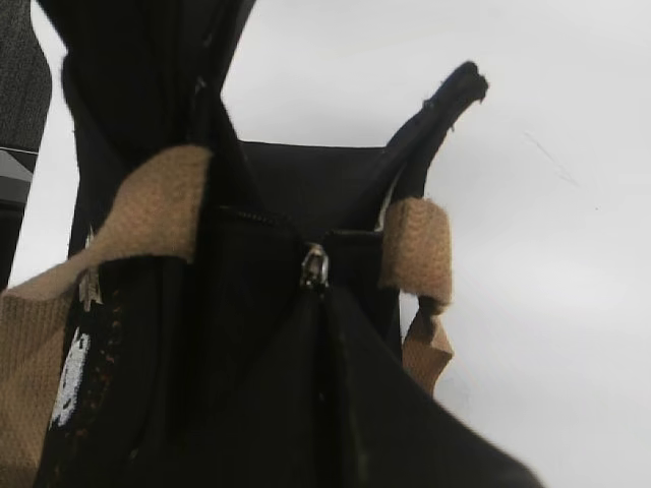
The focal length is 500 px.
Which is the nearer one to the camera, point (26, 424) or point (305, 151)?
point (26, 424)

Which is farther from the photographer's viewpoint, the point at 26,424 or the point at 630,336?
the point at 630,336

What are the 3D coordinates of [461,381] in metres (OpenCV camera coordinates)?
(0.086, 0.101, 0.324)

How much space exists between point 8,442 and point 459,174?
0.969 ft

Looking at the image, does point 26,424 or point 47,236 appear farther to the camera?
point 47,236

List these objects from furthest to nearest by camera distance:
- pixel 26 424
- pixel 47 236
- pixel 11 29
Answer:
pixel 11 29 > pixel 47 236 > pixel 26 424

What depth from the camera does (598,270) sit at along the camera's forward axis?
0.345m

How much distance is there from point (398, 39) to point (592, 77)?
0.148 metres

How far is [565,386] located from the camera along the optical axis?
327 millimetres

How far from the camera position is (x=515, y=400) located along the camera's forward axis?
0.323 metres

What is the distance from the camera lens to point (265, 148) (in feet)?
1.119

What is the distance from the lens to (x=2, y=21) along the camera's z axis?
124.7cm

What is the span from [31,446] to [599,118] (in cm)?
39.8

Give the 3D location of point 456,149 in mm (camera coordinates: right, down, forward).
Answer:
(91, -54, 356)

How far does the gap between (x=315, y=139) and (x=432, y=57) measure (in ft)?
0.356

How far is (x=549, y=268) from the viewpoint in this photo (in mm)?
342

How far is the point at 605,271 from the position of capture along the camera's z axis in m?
0.345

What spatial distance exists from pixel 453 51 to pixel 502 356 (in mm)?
220

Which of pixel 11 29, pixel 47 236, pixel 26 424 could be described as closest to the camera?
pixel 26 424

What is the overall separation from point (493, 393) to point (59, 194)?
0.307m

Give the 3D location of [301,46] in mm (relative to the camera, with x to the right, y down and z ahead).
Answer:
(-19, -130, 362)

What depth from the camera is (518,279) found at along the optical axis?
1.114 ft

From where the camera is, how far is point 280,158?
1.108ft
